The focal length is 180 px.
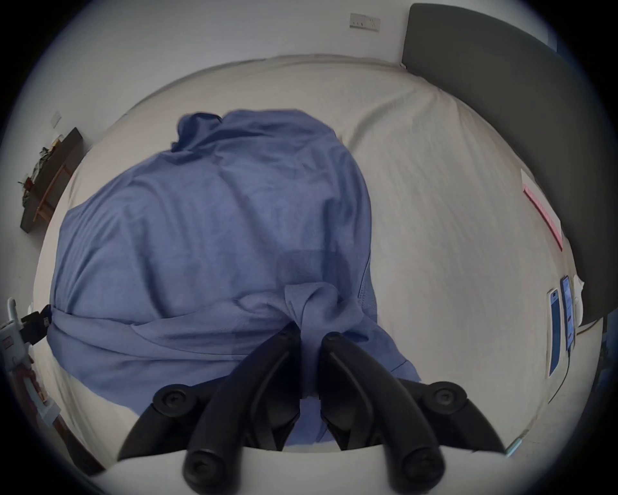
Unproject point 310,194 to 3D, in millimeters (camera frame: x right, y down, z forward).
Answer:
(2, -46, 151)

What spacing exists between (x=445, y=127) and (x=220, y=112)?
0.46m

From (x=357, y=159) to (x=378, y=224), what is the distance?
88 millimetres

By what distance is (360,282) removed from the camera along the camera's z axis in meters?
0.13

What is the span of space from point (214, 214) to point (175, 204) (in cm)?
5.9

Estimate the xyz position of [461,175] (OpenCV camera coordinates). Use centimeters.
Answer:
(22.1, -10.5, 19.1)

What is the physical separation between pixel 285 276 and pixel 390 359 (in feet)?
0.32

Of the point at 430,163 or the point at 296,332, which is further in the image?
the point at 430,163

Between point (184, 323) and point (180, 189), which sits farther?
point (180, 189)

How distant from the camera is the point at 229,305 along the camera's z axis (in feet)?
0.39

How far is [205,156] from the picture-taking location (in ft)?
0.61

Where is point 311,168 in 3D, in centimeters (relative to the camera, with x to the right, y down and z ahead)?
(0.2, -7.6, 16.6)

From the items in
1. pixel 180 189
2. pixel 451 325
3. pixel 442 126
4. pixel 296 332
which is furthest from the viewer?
pixel 442 126

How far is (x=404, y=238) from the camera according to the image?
0.15 meters

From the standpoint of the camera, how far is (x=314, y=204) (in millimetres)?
146

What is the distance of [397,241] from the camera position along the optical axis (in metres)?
0.15

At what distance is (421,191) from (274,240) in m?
0.17

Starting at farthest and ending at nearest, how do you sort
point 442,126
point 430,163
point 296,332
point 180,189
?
point 442,126
point 430,163
point 180,189
point 296,332

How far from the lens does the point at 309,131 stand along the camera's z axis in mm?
197

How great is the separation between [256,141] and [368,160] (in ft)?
0.43

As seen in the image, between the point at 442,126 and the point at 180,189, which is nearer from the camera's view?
the point at 180,189

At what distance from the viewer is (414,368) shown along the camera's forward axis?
0.346 feet

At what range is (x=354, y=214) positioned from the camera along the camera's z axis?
0.15m
